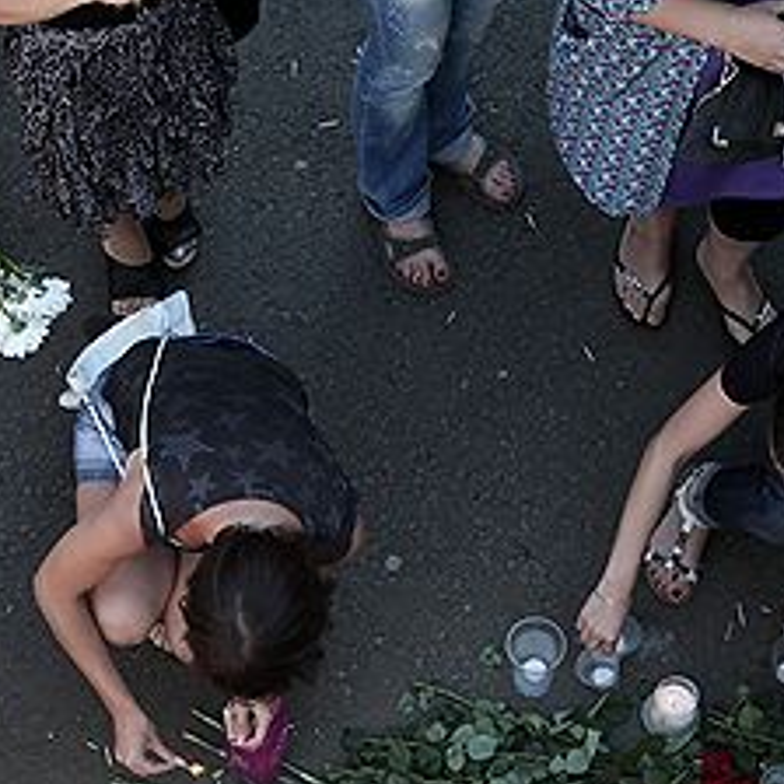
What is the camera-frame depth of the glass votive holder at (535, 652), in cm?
380.9
